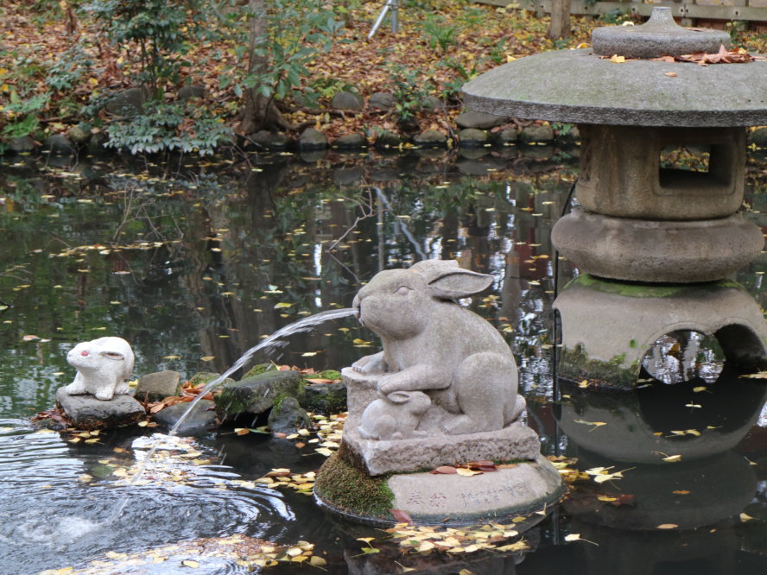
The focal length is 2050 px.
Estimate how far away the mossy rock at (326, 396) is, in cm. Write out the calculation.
Opposite edges: (300, 398), (347, 398)
True span ≈ 28.7 cm
Apparent span = 347 − 300 = 47 px
Distance from the camera = focal length × true span / apparent span = 2050 × 28.7 / 47 = 1251.8 cm
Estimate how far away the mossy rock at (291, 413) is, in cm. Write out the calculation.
Opposite edges: (267, 419), (310, 419)
True span ≈ 25.2 cm
Apparent span = 310 − 267 = 43 px
Distance from the camera = focal length × true span / apparent span = 2050 × 25.2 / 43 = 1201.4 cm
